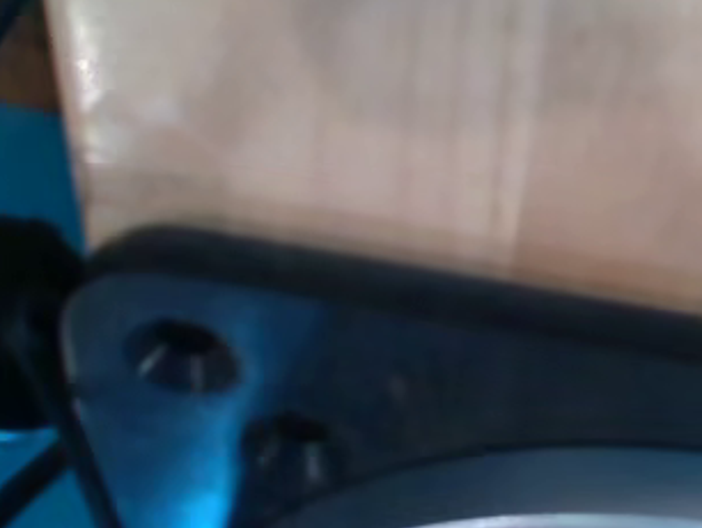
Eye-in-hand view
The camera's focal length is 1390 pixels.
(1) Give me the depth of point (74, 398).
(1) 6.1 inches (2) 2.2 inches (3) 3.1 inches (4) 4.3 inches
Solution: 1
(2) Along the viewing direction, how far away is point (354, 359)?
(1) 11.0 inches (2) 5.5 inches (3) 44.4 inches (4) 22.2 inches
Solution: 2
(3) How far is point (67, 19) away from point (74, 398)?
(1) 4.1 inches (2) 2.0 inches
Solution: 2
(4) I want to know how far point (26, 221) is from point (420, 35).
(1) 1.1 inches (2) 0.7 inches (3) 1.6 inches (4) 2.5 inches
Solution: 4
